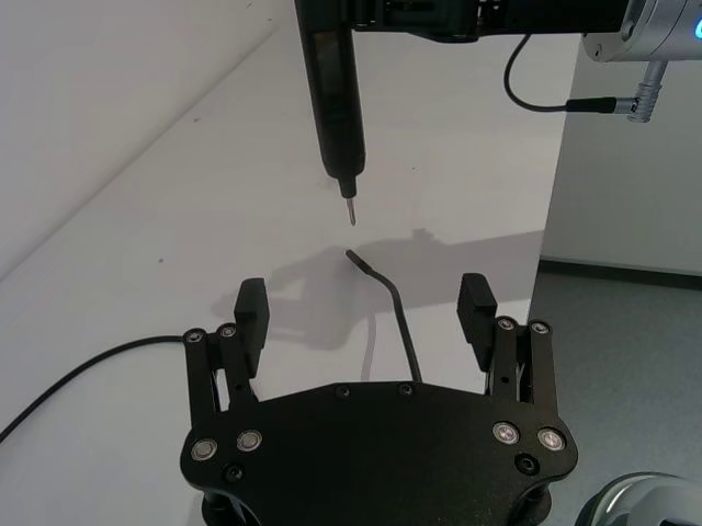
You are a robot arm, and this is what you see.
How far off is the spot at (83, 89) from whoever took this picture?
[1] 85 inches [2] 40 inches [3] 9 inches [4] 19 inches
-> [4] 19 inches
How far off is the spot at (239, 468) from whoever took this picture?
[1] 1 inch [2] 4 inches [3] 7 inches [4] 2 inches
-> [2] 4 inches
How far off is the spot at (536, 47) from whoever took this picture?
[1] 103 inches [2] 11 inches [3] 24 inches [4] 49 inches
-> [3] 24 inches
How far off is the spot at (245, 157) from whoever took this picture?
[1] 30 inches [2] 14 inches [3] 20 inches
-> [3] 20 inches
